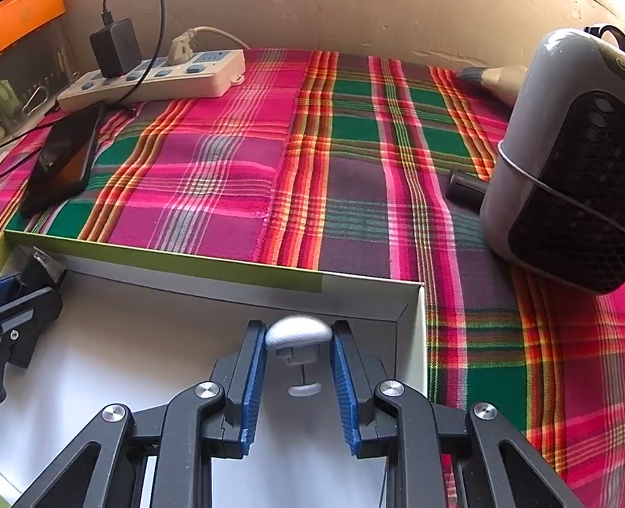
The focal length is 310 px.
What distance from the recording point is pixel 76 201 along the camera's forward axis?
18.1 cm

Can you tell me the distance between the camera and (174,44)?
253mm

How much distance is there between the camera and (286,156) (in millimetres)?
204

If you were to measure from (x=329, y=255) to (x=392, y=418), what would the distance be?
99mm

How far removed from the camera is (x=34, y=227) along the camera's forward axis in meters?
0.169

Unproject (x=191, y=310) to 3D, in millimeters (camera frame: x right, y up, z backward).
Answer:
(-57, -27, -137)

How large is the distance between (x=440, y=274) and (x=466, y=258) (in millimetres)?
21

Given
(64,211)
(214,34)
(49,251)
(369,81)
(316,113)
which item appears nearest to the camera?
(49,251)

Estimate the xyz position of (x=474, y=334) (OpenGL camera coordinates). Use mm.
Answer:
(80, -39, -134)

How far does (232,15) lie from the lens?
0.324 meters

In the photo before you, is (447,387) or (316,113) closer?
(447,387)

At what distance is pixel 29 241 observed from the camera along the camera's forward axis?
12.7cm

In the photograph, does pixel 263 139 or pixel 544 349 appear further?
pixel 263 139

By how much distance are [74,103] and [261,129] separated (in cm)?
27.6

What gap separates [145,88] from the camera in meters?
0.254

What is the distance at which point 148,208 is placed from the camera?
0.175m

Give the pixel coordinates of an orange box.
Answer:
[4, 24]

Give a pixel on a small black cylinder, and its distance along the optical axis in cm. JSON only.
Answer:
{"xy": [464, 186], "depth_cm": 18.2}

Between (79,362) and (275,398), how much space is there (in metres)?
0.102

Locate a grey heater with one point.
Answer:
(595, 155)
